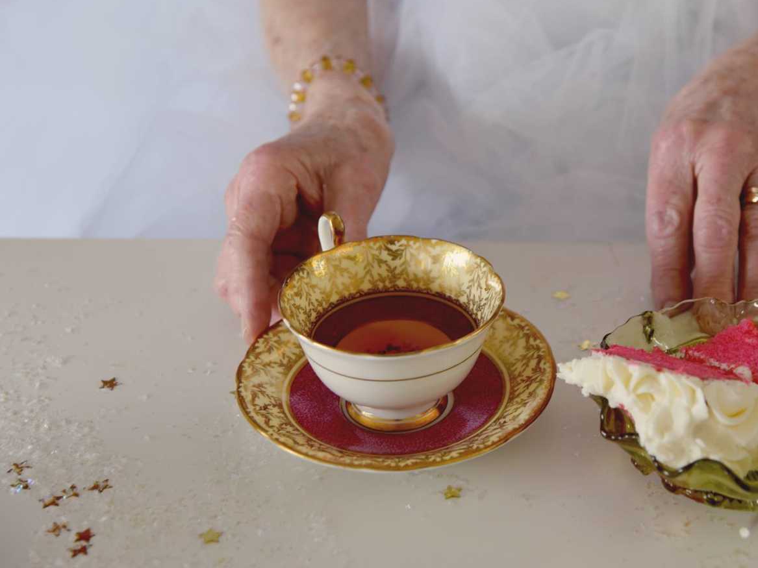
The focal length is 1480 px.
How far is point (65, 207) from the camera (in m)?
1.001
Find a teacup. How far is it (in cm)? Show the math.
Pixel: (389, 274)
Edges: (293, 270), (474, 363)
Size in pixels = √((474 − 293)² + (363 − 270)²) = 203 px
Actual size ≈ 9.1 cm
Distance from the camera = focal length × actual size ÷ size in pixels = 1480 × 9.1 ÷ 203 = 66.3 cm
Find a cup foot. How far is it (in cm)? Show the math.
Pixel: (398, 422)
Edges: (347, 415), (446, 412)
Size in pixels = √((446 − 347)² + (415 − 412)²) = 99 px
Actual size ≈ 4.3 cm
Distance from the camera = focal length × actual size ÷ size in pixels = 1480 × 4.3 ÷ 99 = 64.3 cm
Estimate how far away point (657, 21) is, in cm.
102.4
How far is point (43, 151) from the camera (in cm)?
102.7
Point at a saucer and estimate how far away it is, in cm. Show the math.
Pixel: (429, 446)
Edges: (242, 411), (551, 396)
Size in pixels = √((551 − 242)² + (411 − 396)²) = 309 px
Actual size ≈ 13.7 cm
Distance from the camera = focal length × actual size ÷ size in pixels = 1480 × 13.7 ÷ 309 = 65.6 cm
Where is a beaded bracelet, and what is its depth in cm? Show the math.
Pixel: (330, 67)
Edges: (292, 89), (371, 77)
Size in pixels = √((371 − 292)² + (89 − 77)²) = 80 px
Actual size ≈ 5.4 cm
Distance from the camera = focal length × actual size ÷ size in pixels = 1480 × 5.4 ÷ 80 = 99.9 cm
